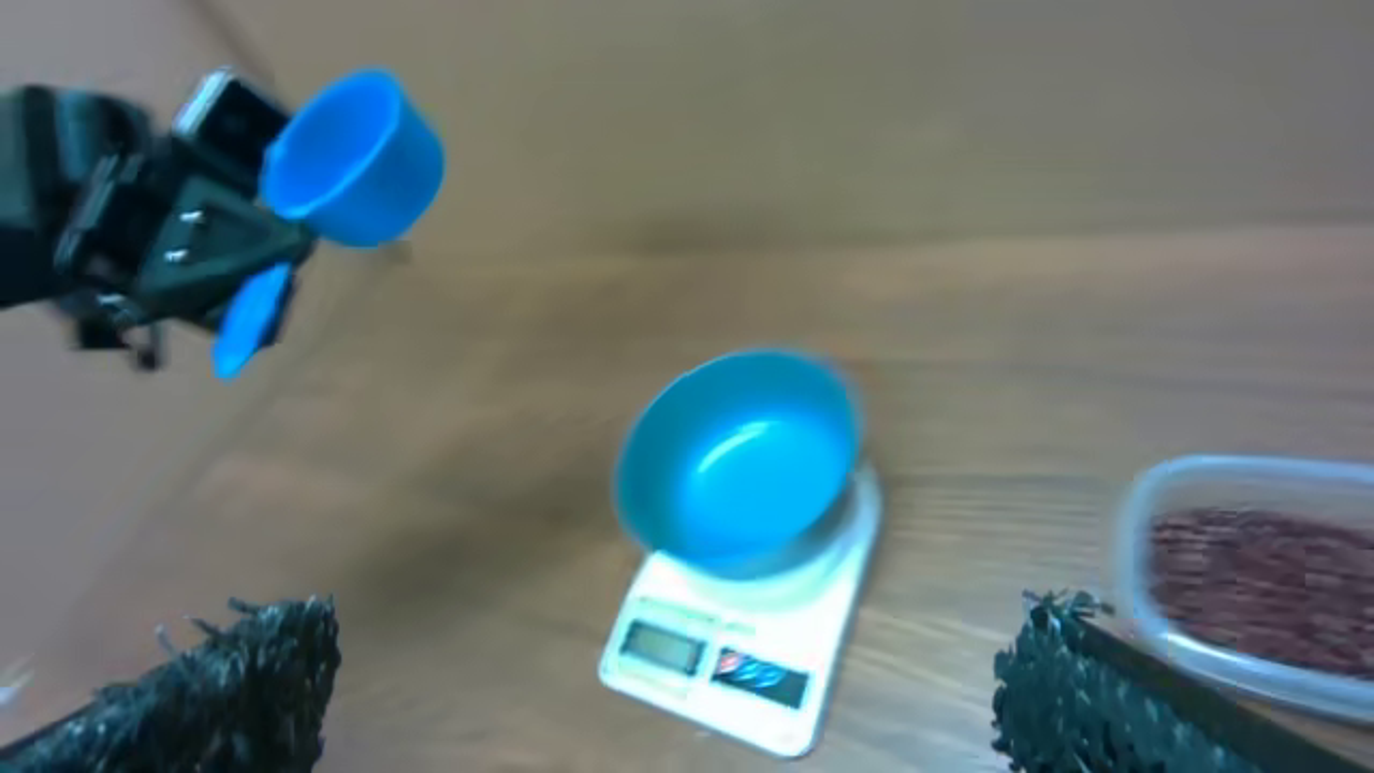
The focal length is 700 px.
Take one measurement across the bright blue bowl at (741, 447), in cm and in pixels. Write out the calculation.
Actual size: about 17.1 cm
Opposite edges: (650, 548), (831, 368)
Apparent size = sqrt((831 - 650)^2 + (548 - 368)^2) = 255 px
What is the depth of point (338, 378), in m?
0.946
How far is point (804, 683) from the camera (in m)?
0.425
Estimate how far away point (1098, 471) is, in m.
0.462
